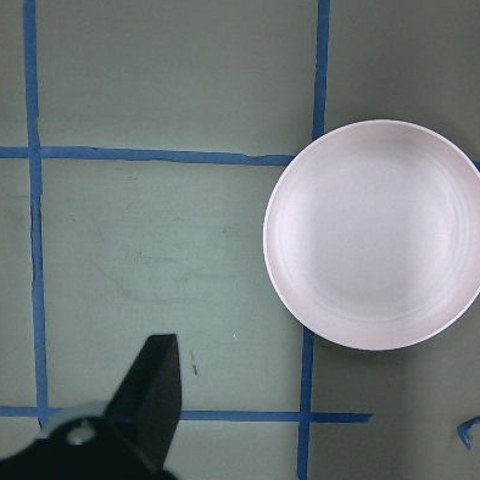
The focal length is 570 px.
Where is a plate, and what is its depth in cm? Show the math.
Pixel: (380, 218)
Edges: (379, 121), (379, 349)
Span in pixels = 349 - 121 = 228 px
Real span ≈ 19.5 cm
Distance = focal length · real span / span in pixels = 570 · 19.5 / 228 = 48.8 cm
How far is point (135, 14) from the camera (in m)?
0.467
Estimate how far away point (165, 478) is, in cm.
8.1
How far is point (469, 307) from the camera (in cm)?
52.0
